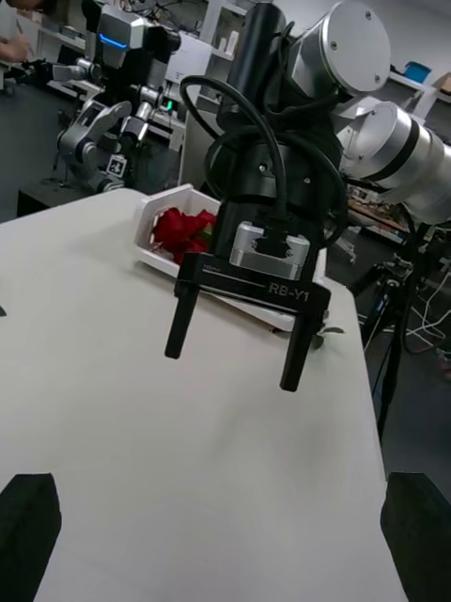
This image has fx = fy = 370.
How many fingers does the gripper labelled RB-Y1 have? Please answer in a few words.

Two fingers

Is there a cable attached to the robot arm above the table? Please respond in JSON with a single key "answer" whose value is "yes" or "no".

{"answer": "yes"}

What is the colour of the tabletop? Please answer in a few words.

White

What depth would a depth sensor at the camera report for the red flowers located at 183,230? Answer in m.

Approximately 0.717 m

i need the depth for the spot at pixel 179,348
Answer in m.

Approximately 0.293 m

